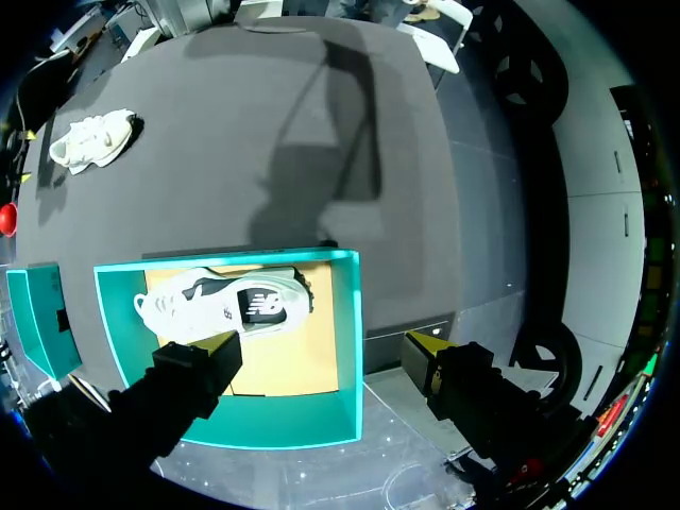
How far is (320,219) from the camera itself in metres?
0.375

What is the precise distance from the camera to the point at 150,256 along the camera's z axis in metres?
0.324

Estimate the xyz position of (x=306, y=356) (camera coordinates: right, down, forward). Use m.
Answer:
(-0.044, 0.187, 0.376)

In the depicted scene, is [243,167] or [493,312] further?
[493,312]

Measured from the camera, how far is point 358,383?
0.255m

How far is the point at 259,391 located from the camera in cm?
36.1

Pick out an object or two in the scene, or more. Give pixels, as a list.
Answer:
- shoe (97, 139)

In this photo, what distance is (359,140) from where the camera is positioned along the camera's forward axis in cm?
38.0

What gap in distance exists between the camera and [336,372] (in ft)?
1.270

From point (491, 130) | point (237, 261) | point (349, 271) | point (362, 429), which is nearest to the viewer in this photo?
point (237, 261)

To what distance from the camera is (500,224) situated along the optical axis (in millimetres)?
1362

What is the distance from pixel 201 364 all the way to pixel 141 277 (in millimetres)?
385

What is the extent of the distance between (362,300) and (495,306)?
163.8 cm

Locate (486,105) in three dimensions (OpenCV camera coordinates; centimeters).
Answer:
(138.4, -131.7, 131.6)

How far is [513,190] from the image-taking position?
1.384 meters

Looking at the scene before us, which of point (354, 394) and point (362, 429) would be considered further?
point (362, 429)

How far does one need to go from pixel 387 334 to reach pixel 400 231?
199 mm

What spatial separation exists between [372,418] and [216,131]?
2.276 feet
